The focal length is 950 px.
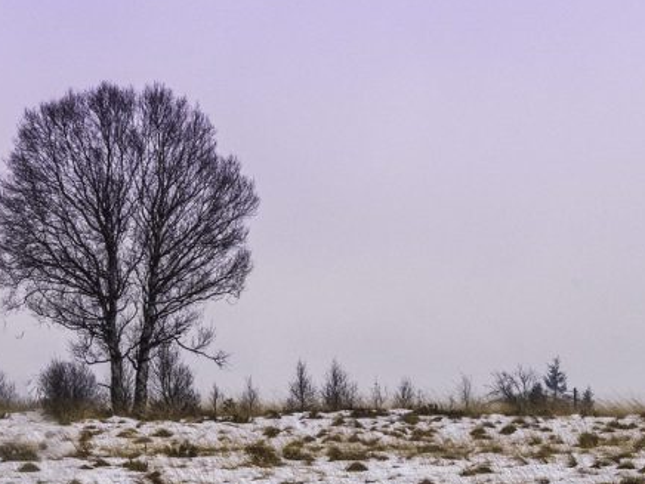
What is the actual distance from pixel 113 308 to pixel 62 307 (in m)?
1.40

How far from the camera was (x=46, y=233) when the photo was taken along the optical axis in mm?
27090

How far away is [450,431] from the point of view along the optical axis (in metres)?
16.5

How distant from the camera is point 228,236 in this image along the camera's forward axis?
28.0m

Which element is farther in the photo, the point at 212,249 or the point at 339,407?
the point at 212,249

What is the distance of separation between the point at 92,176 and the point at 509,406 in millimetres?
14070

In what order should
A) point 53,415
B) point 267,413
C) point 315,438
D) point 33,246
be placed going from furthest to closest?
point 33,246
point 267,413
point 315,438
point 53,415

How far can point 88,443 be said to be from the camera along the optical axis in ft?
50.4

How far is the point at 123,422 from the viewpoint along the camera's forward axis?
57.8 feet

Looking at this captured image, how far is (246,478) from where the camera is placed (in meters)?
12.2

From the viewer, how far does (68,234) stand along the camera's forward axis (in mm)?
27276

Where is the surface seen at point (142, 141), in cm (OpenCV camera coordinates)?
(-509, -286, 2772)

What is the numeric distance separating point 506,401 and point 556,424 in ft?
10.4

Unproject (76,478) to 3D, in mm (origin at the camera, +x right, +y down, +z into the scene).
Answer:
(-3025, 2933, 11940)

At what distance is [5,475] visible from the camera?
9.10 metres

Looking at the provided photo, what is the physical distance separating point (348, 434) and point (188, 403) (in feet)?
19.8

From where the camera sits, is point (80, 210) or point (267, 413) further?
point (80, 210)

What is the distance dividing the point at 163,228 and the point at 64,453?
1417 cm

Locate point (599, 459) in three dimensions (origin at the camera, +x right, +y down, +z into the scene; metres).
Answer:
(3.96, 3.11, 13.16)

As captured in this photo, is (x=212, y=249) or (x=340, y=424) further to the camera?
(x=212, y=249)

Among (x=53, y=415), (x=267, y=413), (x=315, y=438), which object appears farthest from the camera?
(x=267, y=413)

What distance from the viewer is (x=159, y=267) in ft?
91.6

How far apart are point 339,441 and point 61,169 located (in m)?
14.8
